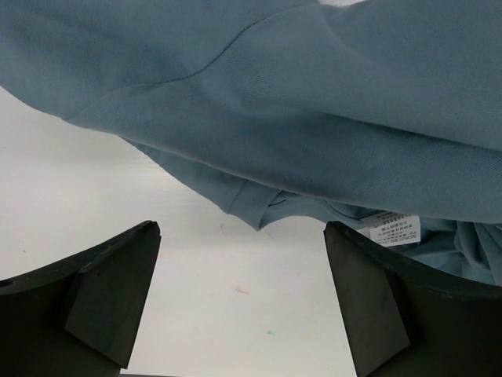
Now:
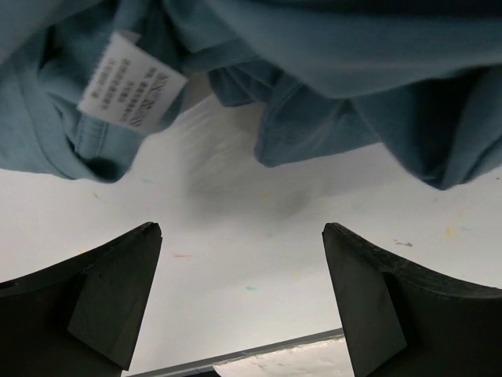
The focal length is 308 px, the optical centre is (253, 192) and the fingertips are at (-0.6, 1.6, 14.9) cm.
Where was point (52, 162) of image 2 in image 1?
[234, 202]
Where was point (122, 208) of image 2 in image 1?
[232, 242]
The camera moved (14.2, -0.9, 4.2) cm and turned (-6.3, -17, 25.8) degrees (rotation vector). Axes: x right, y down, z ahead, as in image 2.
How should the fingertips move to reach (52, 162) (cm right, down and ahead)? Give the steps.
In image 1: (234, 202)
Lens distortion: small
Corrected for the turn = (234, 202) rotated by (6.3, 17, -25.8) degrees = (323, 155)
Shift in x = 323 - 52 = 271 px
Pixels from centre = 323 - 253 = 70 px
Depth = (focal length * move right - pixels from centre * move ahead) / shift = (308 * 14.2 - 70 * 4.2) / 271 = (4373.6 - 294) / 271 = 4079.6 / 271 = 15.1 cm
Right of the camera = (x - centre x) * depth / focal length = (52 - 253) * 15.1 / 308 = -9.9 cm
Down from the camera = (y - centre y) * depth / focal length = (162 - 192) * 15.1 / 308 = -1.5 cm
Offset = (right, down, depth) - fingertips = (-9.9, -1.5, 15.1) - (-0.6, 1.6, 14.9) = (-9.3, -3.1, 0.2) cm
If I closed now, would that point be between the fingertips? no
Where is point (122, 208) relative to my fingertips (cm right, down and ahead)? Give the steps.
In image 1: (232, 242)
Lens distortion: small
Corrected for the turn = (232, 242) rotated by (6.3, 17, -25.8) degrees = (338, 193)
Shift in x = 338 - 122 = 216 px
Pixels from centre = 338 - 253 = 85 px
Depth = (focal length * move right - pixels from centre * move ahead) / shift = (308 * 14.2 - 85 * 4.2) / 216 = (4373.6 - 357) / 216 = 4016.6 / 216 = 18.6 cm
Right of the camera = (x - centre x) * depth / focal length = (122 - 253) * 18.6 / 308 = -7.9 cm
Down from the camera = (y - centre y) * depth / focal length = (208 - 192) * 18.6 / 308 = 1.0 cm
Offset = (right, down, depth) - fingertips = (-7.9, 1.0, 18.6) - (-0.6, 1.6, 14.9) = (-7.3, -0.6, 3.7) cm
If I closed now, would that point be between the fingertips? no
